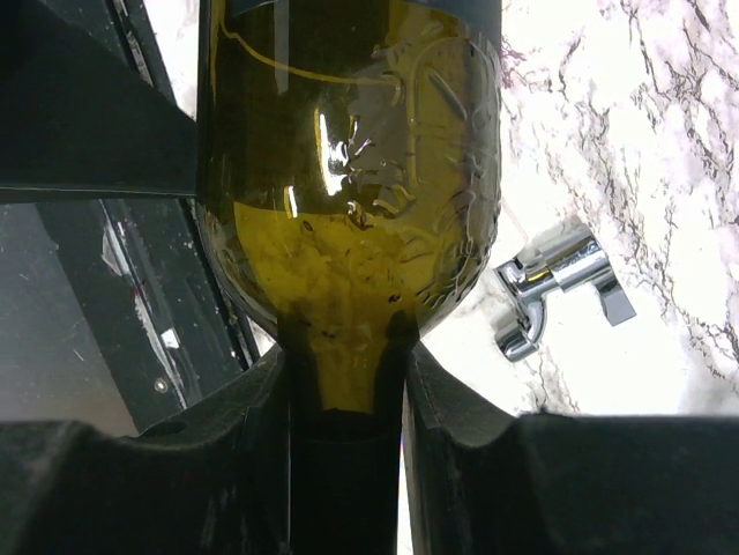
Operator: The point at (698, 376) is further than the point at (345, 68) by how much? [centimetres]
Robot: 19.3
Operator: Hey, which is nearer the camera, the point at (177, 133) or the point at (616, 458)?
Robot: point at (616, 458)
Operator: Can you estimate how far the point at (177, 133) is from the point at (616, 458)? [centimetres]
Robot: 14.3
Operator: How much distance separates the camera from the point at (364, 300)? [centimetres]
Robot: 8.9
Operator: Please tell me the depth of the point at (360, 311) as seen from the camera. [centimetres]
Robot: 9.0
